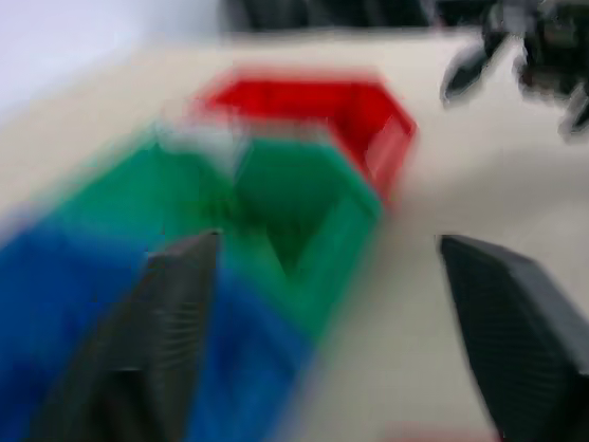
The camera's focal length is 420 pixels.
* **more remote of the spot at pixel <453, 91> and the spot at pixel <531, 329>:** spot at pixel <453, 91>
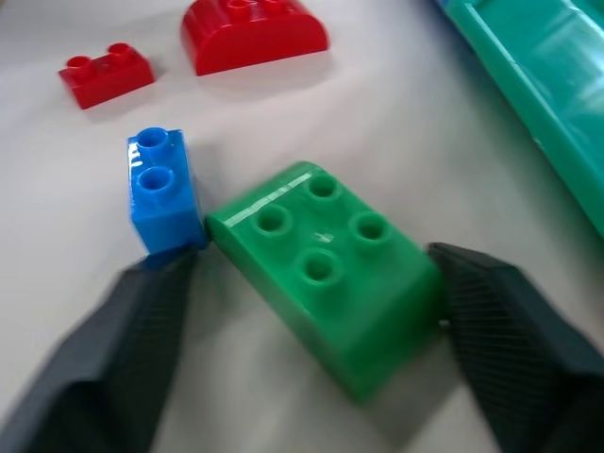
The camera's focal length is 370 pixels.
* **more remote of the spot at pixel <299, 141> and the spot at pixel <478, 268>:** spot at pixel <299, 141>
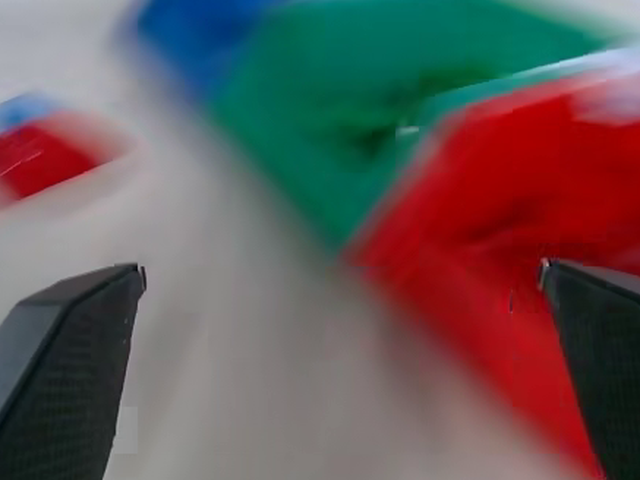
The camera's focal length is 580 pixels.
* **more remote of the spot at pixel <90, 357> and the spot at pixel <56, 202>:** spot at pixel <56, 202>
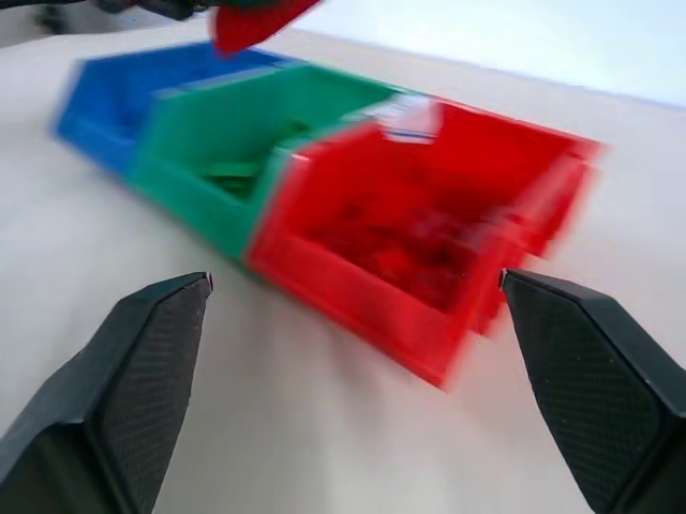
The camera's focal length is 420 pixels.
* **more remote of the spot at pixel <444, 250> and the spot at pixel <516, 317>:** spot at pixel <444, 250>
